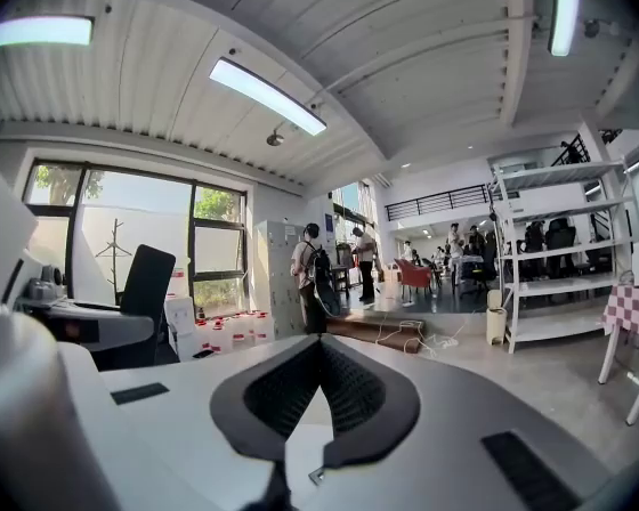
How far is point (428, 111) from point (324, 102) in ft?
4.21

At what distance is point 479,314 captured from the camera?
64.56 inches

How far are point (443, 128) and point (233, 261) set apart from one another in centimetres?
381.2

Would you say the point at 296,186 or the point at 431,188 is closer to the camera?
the point at 296,186

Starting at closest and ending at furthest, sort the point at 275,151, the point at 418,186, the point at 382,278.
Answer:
the point at 275,151 < the point at 418,186 < the point at 382,278

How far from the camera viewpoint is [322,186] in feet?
10.81

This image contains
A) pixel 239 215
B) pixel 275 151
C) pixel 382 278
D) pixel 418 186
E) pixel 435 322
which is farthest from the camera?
pixel 382 278

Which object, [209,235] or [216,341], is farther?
[209,235]

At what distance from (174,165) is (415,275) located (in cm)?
437.9

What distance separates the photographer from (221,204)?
2.64 meters

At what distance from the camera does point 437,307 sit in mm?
2279

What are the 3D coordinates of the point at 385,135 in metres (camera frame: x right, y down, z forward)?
(0.917, -1.701, 2.048)

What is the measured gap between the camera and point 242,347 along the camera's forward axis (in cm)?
208.6

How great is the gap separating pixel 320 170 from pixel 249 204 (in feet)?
4.69

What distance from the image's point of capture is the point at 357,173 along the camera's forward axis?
277.3cm

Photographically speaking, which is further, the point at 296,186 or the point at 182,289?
the point at 296,186

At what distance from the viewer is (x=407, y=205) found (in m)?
4.80

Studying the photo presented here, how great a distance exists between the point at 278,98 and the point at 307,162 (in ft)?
5.38

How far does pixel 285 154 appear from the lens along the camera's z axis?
8.040ft

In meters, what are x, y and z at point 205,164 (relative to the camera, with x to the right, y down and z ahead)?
(-1.638, -1.302, 2.064)

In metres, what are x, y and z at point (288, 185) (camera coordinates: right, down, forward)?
(-0.626, -1.393, 3.257)

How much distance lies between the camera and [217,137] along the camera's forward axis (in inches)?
71.79

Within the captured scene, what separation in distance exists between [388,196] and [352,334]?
4426 millimetres
